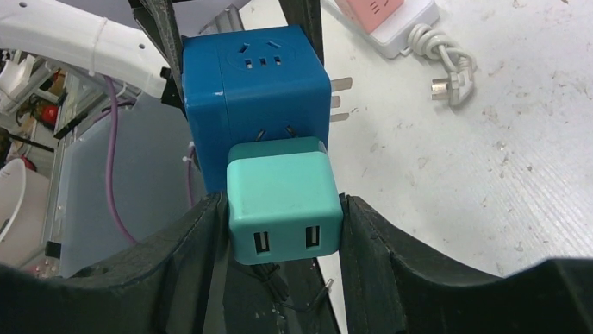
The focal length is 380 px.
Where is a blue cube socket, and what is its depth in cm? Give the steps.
Location: (257, 88)
Edges: (187, 119), (329, 83)
Size in pixels = √((329 - 187)² + (119 - 83)²) = 146 px
Actual size ≈ 5.8 cm
Distance from the camera = focal length · actual size / size in pixels = 380 · 5.8 / 146 = 15.1 cm
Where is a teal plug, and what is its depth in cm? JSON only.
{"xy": [284, 222], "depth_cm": 12.6}
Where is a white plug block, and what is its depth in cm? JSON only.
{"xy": [416, 12], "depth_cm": 43.2}
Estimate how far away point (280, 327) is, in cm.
39.6
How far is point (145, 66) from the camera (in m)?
0.436
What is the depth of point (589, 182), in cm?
30.0
